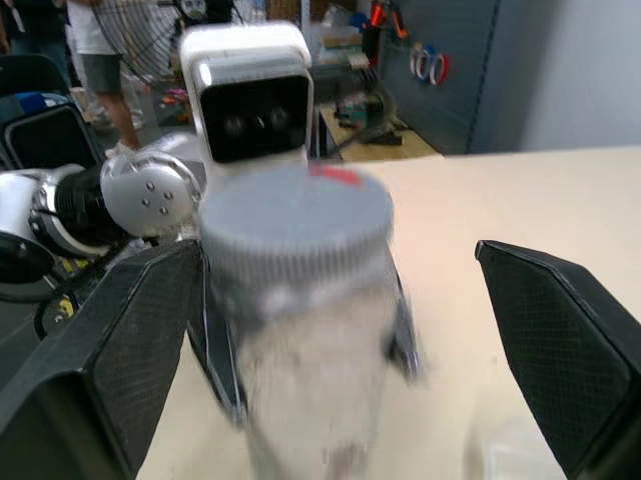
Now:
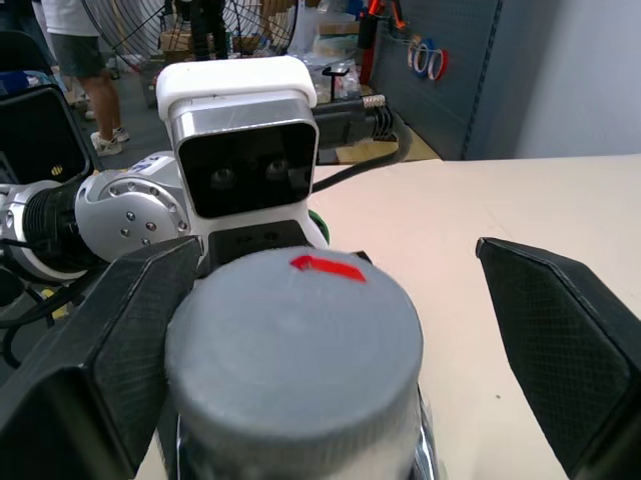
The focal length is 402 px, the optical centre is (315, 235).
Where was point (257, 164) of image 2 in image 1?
[263, 115]
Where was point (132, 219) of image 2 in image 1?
[152, 189]
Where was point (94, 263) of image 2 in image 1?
[118, 236]
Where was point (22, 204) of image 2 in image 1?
[54, 185]
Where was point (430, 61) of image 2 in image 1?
[431, 66]
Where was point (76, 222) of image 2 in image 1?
[102, 196]
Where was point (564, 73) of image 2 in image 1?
[563, 73]
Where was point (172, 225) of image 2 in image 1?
[187, 195]
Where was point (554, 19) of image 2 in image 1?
[550, 22]
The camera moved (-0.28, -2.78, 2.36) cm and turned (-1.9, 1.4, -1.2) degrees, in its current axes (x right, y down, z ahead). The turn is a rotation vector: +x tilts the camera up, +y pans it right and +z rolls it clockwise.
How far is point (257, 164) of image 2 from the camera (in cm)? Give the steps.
Same point in image 1: (263, 115)
Lens distortion: small
Corrected for the turn = (263, 115) rotated by (1.9, -1.4, 1.2) degrees = (255, 99)
Parallax in y = 99 - 164 = -65 px
Pixels from centre = 99 - 235 = -136 px
Depth = (focal length · move down - pixels from centre · move ahead) / parallax = (402 · (-2.78) - (-136) · 2.36) / (-65) = (-1117.56 - (-320.96)) / (-65) = -796.6 / (-65) = 12.3 cm
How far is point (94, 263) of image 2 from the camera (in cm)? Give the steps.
Same point in image 1: (118, 236)
Lens distortion: small
Corrected for the turn = (118, 236) rotated by (1.9, -1.4, 1.2) degrees = (106, 218)
Parallax in y = 218 - 263 = -45 px
Pixels from centre = 218 - 235 = -17 px
Depth = (focal length · move down - pixels from centre · move ahead) / parallax = (402 · (-2.78) - (-17) · 2.36) / (-45) = (-1117.56 - (-40.12)) / (-45) = -1077.44 / (-45) = 23.9 cm
